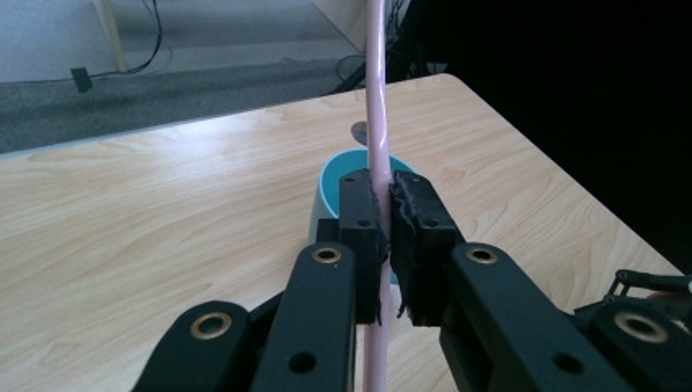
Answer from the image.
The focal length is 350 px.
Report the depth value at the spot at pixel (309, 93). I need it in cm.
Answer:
Roughly 156.4 cm.
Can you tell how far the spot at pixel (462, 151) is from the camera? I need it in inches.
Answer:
It's 19.4 in away.
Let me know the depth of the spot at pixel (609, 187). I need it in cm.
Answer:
That's 103.2 cm.
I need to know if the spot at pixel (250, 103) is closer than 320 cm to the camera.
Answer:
Yes.
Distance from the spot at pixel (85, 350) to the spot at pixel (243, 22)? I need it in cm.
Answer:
Around 188.5 cm, point to point.
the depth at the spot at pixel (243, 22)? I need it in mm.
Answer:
1802 mm, roughly.
